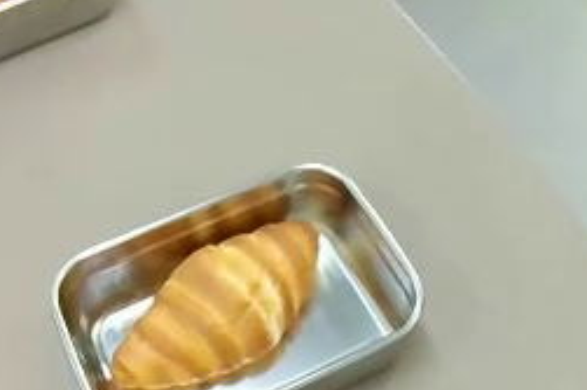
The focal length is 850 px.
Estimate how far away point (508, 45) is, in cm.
190.3
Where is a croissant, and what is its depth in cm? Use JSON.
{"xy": [237, 295], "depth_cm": 46.2}
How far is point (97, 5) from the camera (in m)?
0.644
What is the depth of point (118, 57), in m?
0.639
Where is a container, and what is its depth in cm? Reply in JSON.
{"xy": [295, 384], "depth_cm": 43.2}
